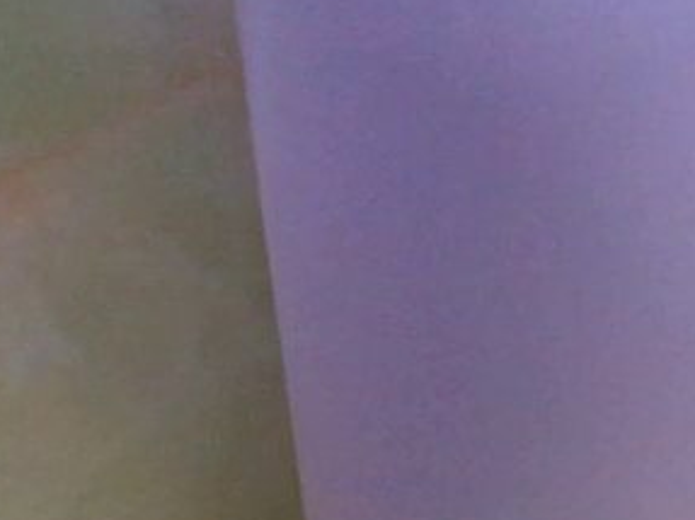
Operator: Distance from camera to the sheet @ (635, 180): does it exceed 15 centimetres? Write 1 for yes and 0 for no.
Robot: 0
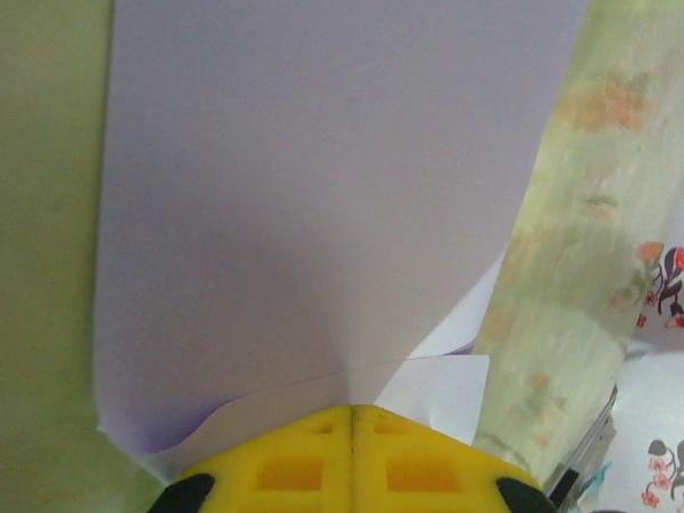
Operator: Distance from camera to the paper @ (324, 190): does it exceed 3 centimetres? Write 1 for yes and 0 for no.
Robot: 1
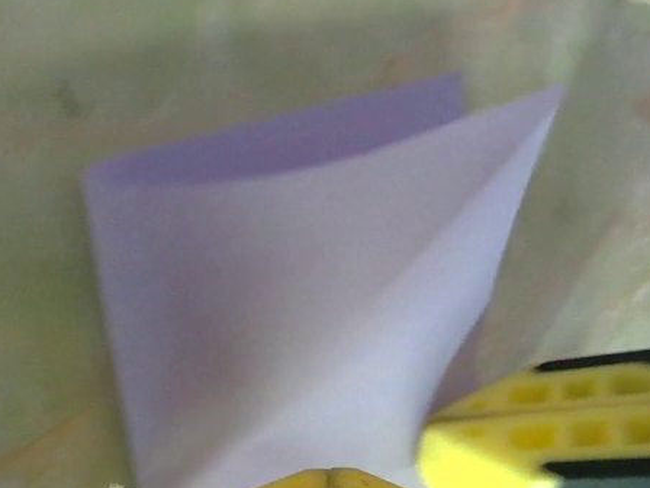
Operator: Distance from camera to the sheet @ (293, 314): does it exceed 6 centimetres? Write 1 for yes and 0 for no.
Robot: 1
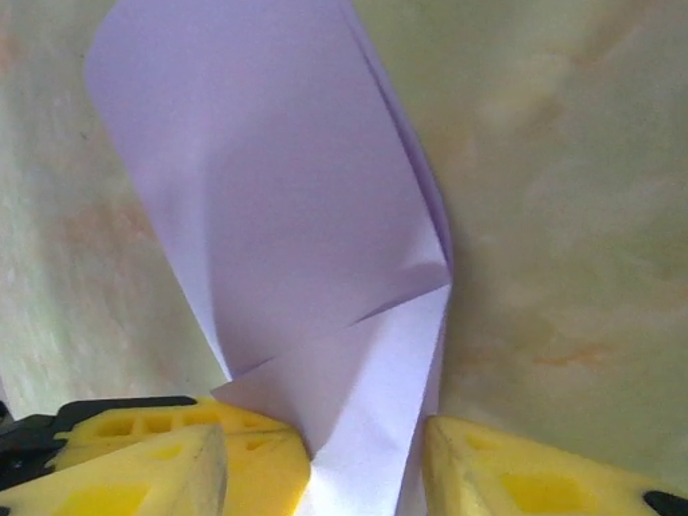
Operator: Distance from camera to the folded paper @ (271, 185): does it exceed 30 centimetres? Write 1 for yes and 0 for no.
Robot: 0
